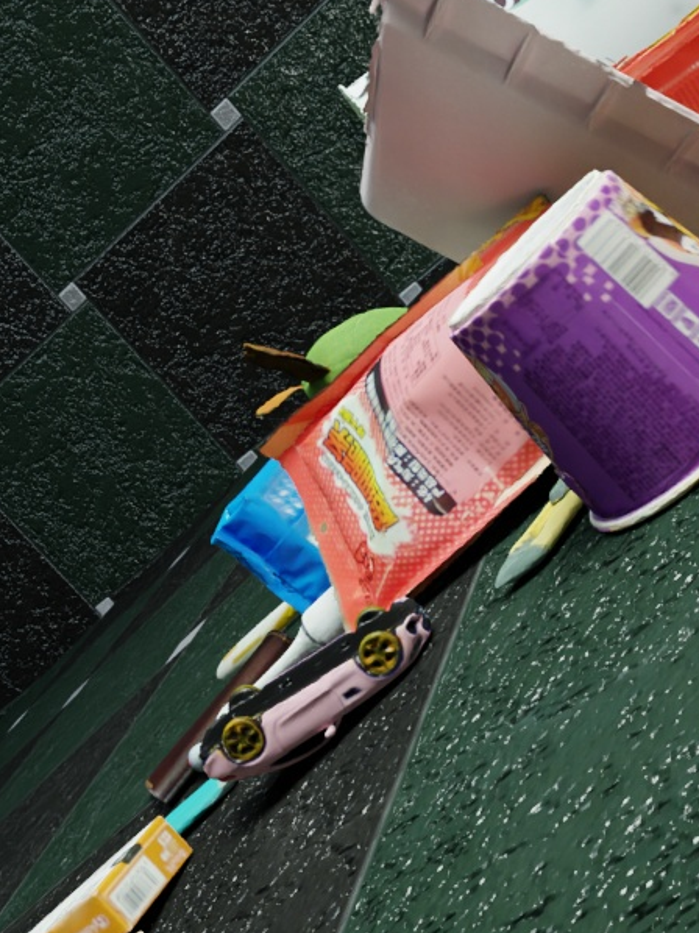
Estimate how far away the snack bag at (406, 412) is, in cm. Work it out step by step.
Opposite edges: (271, 454), (550, 202)
Actual size ~ 18.1 cm
Size in pixels = sqrt((550 - 271)**2 + (454 - 202)**2) = 376 px
Focal length ~ 1430 px
Depth = focal length * actual size / size in pixels = 1430 * 18.1 / 376 = 68.8 cm
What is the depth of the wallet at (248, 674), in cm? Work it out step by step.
Opposite edges: (280, 631), (155, 800)
Actual size ~ 12.8 cm
Size in pixels = sqrt((280 - 155)**2 + (800 - 631)**2) = 210 px
Depth = focal length * actual size / size in pixels = 1430 * 12.8 / 210 = 87.2 cm
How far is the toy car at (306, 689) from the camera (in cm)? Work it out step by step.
Opposite edges: (196, 768), (431, 625)
Actual size ~ 12.4 cm
Size in pixels = sqrt((431 - 196)**2 + (768 - 625)**2) = 275 px
Depth = focal length * actual size / size in pixels = 1430 * 12.4 / 275 = 64.5 cm
